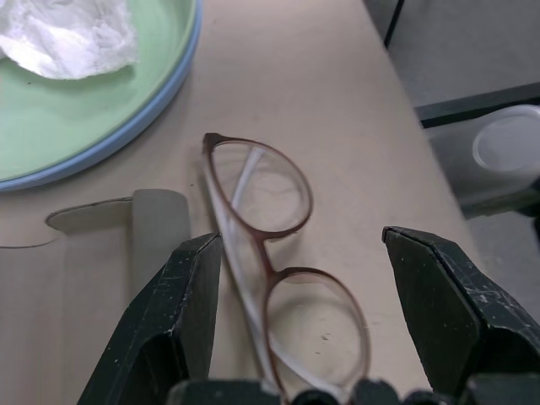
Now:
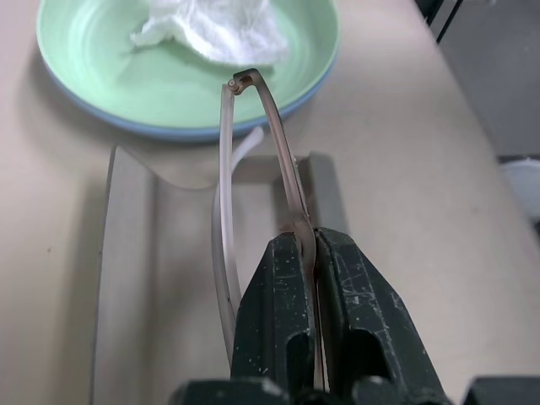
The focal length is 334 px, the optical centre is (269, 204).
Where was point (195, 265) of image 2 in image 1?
[23, 346]
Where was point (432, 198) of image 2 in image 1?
[330, 208]
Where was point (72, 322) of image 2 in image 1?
out of view
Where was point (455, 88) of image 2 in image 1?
[371, 45]
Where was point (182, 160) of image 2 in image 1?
[21, 210]
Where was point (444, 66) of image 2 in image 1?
[357, 17]
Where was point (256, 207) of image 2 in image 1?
[98, 261]
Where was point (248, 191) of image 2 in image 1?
[89, 240]
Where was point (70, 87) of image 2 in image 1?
out of view
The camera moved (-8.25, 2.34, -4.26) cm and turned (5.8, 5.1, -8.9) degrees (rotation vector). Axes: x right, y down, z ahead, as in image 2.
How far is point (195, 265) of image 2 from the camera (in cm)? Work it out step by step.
Match in image 1: (23, 346)
Lens distortion: small
With the camera's turn undone = (23, 346) rotated by (-5.8, -5.1, 8.9) degrees = (-65, 353)
Shift in x = -65 − 195 = -260 px
Pixels from centre = -65 − 269 = -334 px
Depth = (focal length × move right − pixels from centre × move ahead) / shift = (334 × (-8.25) − (-334) × (-4.26)) / (-260) = (-2755.5 − 1422.84) / (-260) = -4178.34 / (-260) = 16.1 cm
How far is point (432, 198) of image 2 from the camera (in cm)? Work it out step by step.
Match in image 1: (330, 208)
Lens distortion: small
With the camera's turn undone = (330, 208) rotated by (-5.8, -5.1, 8.9) degrees = (296, 249)
Shift in x = 296 − 432 = -136 px
Pixels from centre = 296 − 269 = 27 px
Depth = (focal length × move right − pixels from centre × move ahead) / shift = (334 × (-8.25) − 27 × (-4.26)) / (-136) = (-2755.5 − (-115.02)) / (-136) = -2640.48 / (-136) = 19.4 cm
